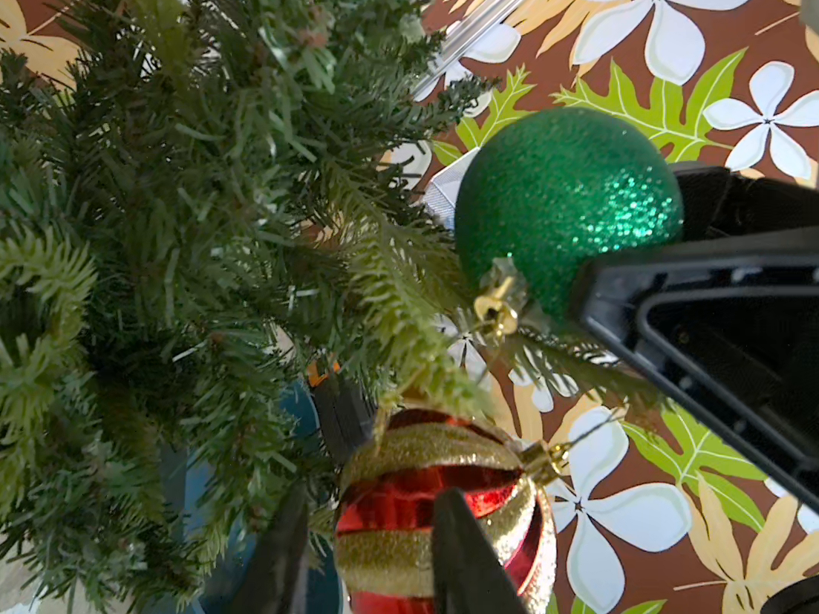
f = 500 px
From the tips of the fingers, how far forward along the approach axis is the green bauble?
44 millimetres
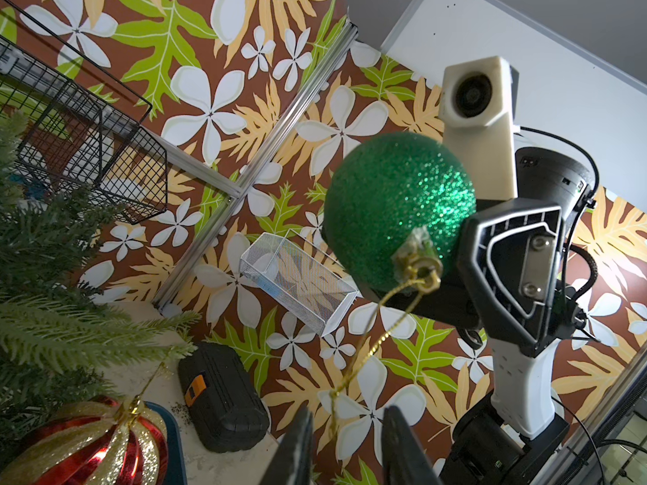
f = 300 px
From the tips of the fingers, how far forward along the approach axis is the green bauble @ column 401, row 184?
32 millimetres
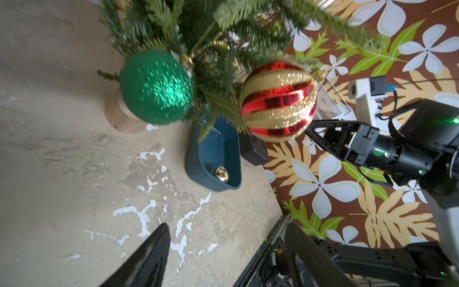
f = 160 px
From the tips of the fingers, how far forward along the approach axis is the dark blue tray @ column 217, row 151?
403 millimetres
